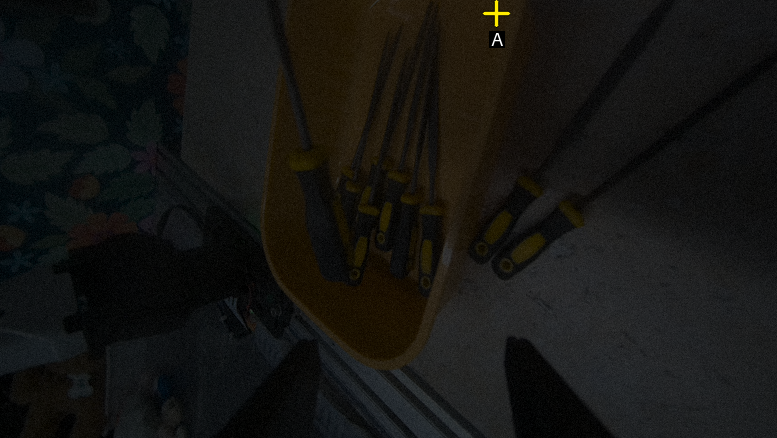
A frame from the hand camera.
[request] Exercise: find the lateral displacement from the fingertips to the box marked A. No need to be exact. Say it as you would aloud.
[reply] Six centimetres to the right
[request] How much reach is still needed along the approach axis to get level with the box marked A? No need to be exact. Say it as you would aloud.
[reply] Fifteen centimetres
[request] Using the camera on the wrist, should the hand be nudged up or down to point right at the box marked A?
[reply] Up
